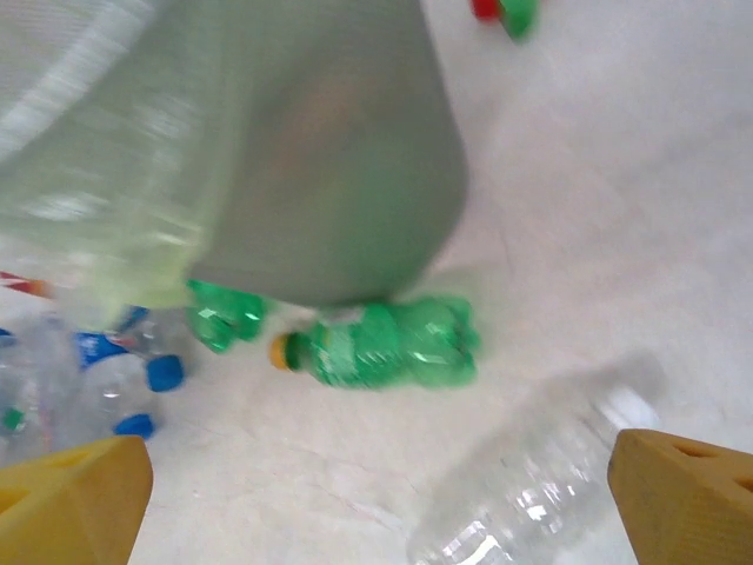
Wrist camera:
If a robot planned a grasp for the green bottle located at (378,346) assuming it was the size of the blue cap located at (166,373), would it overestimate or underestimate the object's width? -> underestimate
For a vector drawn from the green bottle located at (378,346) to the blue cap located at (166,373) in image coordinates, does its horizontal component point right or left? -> left
